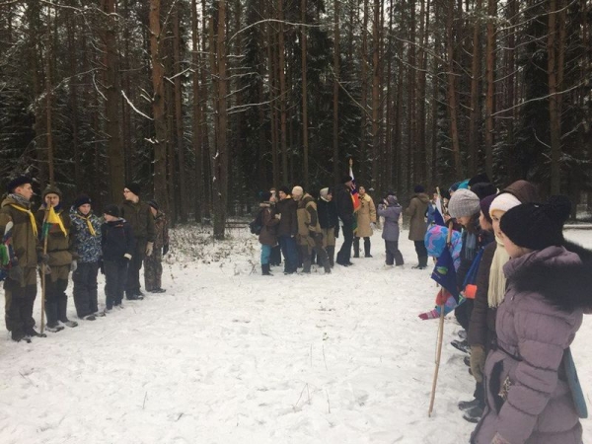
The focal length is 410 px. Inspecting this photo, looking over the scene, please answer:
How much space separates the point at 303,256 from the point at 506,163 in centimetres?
2084

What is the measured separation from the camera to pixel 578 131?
20219mm

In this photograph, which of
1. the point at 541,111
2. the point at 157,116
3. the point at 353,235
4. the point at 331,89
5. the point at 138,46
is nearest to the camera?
the point at 157,116

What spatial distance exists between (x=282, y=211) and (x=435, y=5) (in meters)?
15.3

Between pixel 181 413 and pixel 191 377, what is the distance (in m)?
0.81

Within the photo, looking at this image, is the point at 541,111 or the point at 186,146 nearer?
the point at 541,111

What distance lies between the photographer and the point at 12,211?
5.89 m

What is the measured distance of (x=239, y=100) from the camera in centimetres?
2844

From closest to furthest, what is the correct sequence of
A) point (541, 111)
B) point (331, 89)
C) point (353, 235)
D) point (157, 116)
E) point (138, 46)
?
point (157, 116) → point (353, 235) → point (138, 46) → point (541, 111) → point (331, 89)

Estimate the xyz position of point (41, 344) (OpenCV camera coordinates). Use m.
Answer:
(-3.73, 1.80, 6.00)

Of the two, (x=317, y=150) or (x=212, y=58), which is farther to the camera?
(x=317, y=150)

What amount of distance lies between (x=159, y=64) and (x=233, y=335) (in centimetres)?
725

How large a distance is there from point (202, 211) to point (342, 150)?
16858mm

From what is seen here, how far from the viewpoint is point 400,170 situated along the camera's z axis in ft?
103

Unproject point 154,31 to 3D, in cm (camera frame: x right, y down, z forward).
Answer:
(-350, -472, 1011)

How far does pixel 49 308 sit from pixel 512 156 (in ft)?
79.6

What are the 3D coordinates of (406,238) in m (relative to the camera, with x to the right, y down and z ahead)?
(4.81, 0.71, 17.86)

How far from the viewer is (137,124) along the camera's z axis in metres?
30.9

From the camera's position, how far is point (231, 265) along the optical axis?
1209cm

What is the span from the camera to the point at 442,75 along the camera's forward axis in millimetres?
26453

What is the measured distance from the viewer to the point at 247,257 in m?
13.4

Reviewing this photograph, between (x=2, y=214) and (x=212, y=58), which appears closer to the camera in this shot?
(x=2, y=214)

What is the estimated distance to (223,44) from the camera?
16125 mm
